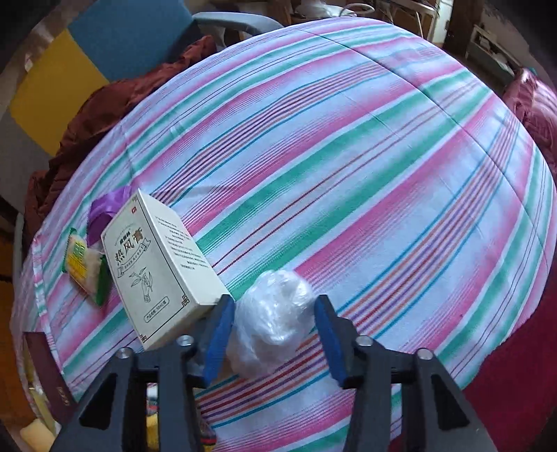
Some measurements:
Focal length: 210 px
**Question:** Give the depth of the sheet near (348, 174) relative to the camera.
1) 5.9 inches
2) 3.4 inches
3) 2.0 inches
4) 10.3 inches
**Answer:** 1) 5.9 inches

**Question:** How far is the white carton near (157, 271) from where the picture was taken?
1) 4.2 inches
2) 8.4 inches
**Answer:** 1) 4.2 inches

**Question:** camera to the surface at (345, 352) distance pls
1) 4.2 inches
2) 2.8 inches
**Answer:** 2) 2.8 inches

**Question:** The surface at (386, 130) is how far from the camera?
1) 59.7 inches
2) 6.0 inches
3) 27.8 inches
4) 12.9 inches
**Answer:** 2) 6.0 inches

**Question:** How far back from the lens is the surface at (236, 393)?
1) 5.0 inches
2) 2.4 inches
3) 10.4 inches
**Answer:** 1) 5.0 inches

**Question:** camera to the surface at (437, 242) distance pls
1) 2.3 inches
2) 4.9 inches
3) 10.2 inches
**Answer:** 2) 4.9 inches

